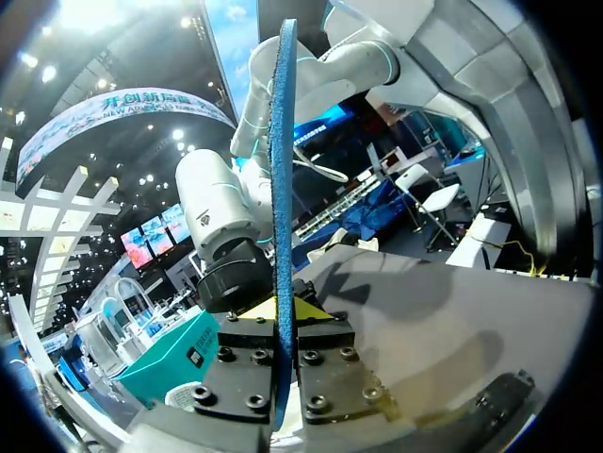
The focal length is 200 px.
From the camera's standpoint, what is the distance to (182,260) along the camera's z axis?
552.2 cm

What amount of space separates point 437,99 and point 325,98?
0.269 metres

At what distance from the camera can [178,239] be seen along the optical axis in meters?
5.656

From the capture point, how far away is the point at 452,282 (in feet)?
0.785

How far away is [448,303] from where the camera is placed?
0.212 m

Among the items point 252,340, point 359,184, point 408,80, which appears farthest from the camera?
point 359,184

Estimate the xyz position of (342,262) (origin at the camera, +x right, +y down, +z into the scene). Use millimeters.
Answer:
(171, 132, 697)

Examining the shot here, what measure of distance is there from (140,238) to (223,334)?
22.878 feet

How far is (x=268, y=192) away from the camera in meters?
0.357

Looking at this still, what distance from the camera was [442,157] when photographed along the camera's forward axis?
166.5cm

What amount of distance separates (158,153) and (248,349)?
5.937m

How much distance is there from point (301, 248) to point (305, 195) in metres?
0.718

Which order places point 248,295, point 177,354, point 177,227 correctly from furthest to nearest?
point 177,227, point 177,354, point 248,295

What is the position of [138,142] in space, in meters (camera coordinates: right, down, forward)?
(-3.939, -2.118, 3.558)

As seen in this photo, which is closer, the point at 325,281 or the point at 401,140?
the point at 325,281

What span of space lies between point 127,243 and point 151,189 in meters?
1.917

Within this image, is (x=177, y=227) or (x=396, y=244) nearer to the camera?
(x=396, y=244)

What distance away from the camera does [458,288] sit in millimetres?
219

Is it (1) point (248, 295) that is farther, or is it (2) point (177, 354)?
(2) point (177, 354)

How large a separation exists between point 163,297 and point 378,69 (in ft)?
21.120

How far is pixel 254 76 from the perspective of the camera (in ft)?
1.009

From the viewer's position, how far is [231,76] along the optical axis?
3.615 metres

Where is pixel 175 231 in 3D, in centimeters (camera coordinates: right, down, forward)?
(-386.7, 18.5, 566.4)
